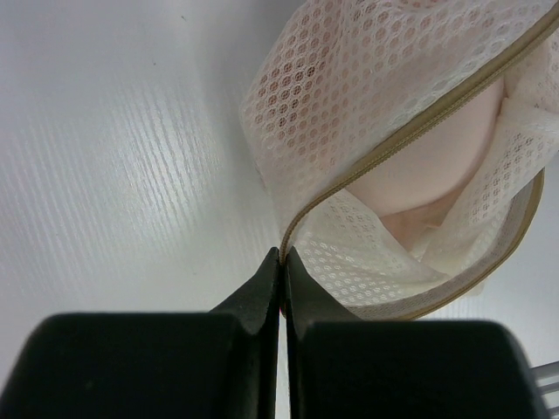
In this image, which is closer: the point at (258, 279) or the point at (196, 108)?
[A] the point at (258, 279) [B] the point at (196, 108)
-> [A] the point at (258, 279)
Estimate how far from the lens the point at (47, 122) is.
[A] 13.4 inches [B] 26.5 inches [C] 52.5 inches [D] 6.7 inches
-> [D] 6.7 inches
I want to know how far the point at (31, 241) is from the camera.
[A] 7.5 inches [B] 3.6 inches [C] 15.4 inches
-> [A] 7.5 inches
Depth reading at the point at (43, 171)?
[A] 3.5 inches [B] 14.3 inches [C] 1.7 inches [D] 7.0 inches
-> [D] 7.0 inches
